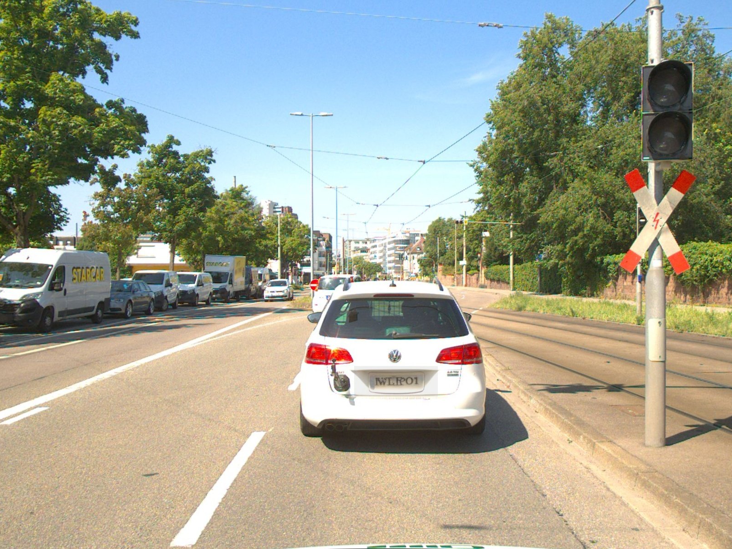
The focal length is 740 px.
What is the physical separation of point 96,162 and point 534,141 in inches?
1087

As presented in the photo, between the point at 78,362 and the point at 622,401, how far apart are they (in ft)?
33.1

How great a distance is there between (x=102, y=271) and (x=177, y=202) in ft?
69.5

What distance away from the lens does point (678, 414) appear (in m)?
7.58

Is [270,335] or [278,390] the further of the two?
[270,335]

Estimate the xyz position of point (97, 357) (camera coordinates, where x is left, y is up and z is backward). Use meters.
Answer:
(5.37, -1.58, -14.96)

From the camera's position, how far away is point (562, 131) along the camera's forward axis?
159 ft

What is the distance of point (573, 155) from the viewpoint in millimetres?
47084

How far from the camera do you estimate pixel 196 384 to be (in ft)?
35.6

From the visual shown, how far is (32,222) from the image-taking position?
93.4 ft

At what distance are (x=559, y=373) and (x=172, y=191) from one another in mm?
40089

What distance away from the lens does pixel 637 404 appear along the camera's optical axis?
27.0ft

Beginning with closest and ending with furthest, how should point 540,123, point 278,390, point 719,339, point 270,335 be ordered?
point 278,390, point 719,339, point 270,335, point 540,123

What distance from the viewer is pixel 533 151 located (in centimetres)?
4787

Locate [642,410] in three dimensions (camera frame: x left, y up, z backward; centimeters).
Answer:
(-296, -139, -784)

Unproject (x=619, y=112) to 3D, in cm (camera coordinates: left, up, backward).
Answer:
(-1598, 971, -4602)

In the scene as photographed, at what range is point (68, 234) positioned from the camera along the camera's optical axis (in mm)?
29876

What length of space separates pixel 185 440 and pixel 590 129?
140 ft

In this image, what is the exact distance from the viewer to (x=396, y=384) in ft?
19.4

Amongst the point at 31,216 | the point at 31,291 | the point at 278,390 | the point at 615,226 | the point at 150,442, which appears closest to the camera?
the point at 150,442

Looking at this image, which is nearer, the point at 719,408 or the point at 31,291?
the point at 719,408

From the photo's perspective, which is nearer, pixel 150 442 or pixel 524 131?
pixel 150 442

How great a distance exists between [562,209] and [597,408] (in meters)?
38.6
